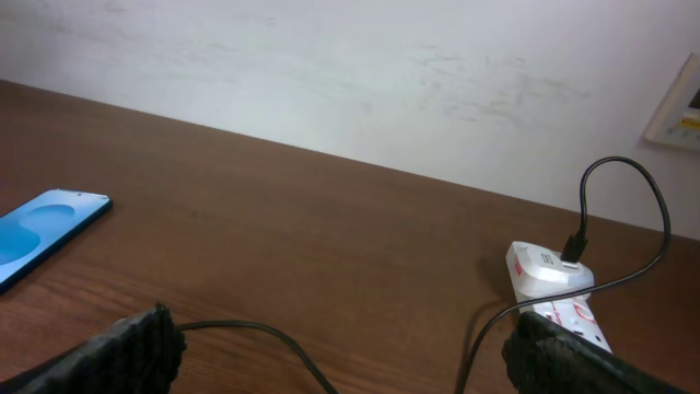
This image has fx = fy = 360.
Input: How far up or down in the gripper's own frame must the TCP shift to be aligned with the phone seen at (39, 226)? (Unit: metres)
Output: 0.102 m down
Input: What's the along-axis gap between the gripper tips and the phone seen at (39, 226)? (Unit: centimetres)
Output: roughly 23.2 cm
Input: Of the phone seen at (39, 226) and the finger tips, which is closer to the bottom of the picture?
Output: the finger tips
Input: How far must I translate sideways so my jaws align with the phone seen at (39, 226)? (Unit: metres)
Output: 0.308 m to the left
